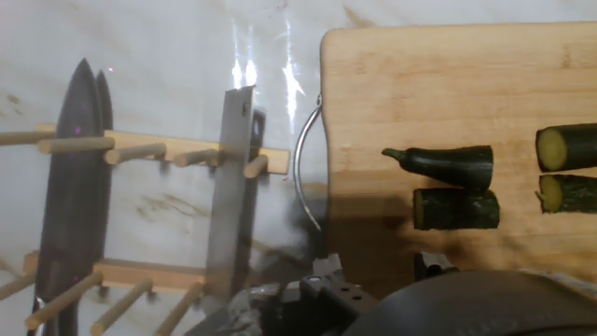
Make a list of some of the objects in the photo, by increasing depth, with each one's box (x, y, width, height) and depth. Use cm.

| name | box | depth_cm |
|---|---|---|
| knife | [205, 86, 50, 225] | 32.8 |
| green zucchini piece | [535, 123, 62, 49] | 32.9 |
| green zucchini piece | [382, 146, 111, 43] | 32.9 |
| green zucchini piece | [413, 189, 87, 42] | 32.9 |
| knife | [28, 59, 83, 277] | 33.6 |
| green zucchini piece | [536, 175, 61, 38] | 33.8 |
| wooden cutting board | [322, 22, 275, 274] | 35.4 |
| wooden dish rack | [0, 124, 289, 212] | 36.2 |

